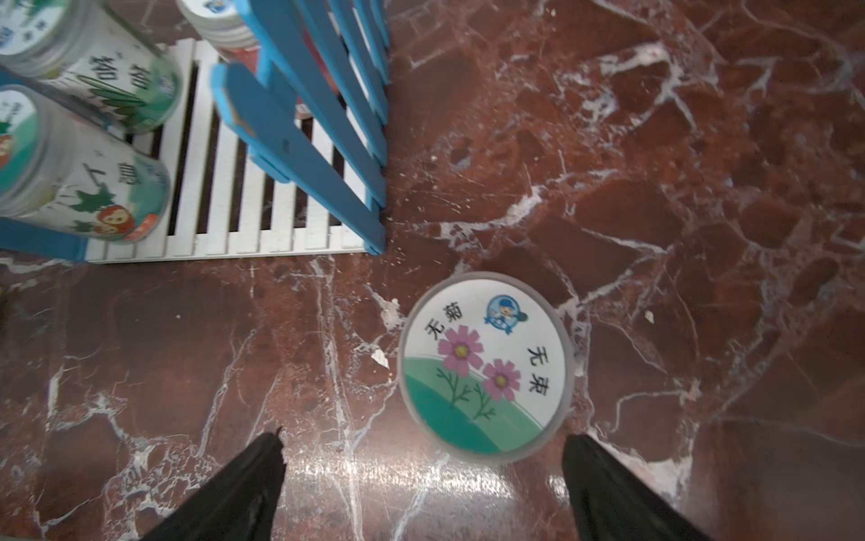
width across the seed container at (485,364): 8.3 centimeters
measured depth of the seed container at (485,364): 14.6 centimeters
